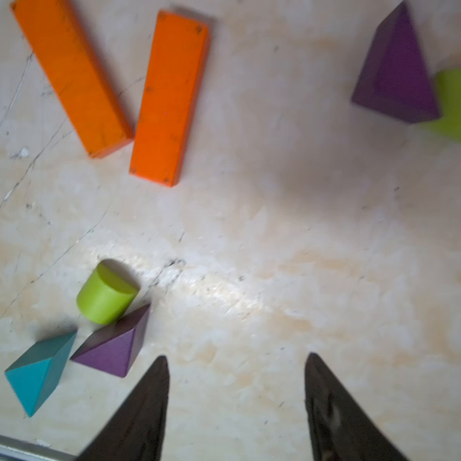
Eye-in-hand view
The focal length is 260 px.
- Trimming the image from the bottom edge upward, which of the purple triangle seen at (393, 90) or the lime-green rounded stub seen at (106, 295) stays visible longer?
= the purple triangle
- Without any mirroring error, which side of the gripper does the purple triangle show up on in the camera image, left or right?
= right
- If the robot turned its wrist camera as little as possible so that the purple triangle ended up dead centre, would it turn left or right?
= right
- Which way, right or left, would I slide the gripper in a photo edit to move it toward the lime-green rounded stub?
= left
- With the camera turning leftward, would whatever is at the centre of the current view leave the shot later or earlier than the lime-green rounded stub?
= earlier
